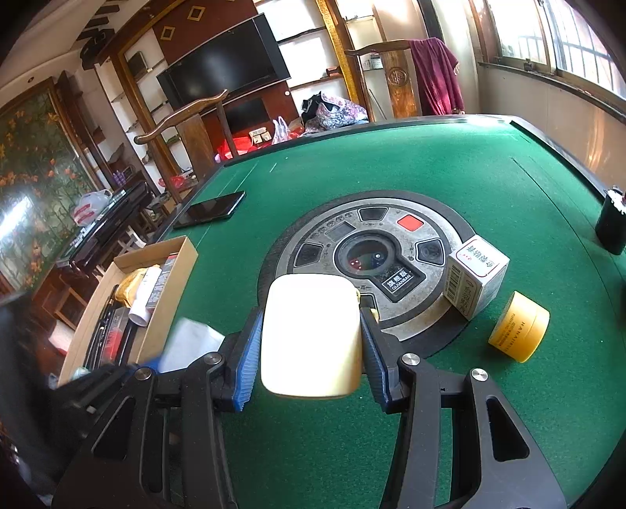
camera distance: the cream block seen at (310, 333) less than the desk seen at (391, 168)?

yes

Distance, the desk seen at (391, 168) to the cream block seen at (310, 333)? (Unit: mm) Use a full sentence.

As the crow flies, the desk seen at (391, 168) to the cream block seen at (310, 333) is 312 mm.

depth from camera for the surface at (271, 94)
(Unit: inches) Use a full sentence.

The camera sees the surface at (271, 94) at a depth of 70.2 in.

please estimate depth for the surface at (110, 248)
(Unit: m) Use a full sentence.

Looking through the camera, the surface at (110, 248) is about 1.222 m away.

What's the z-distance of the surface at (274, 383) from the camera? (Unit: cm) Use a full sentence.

Seen from the camera, the surface at (274, 383) lies at a depth of 9.2 cm.

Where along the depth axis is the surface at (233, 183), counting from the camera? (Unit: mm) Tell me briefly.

The depth of the surface at (233, 183) is 499 mm.

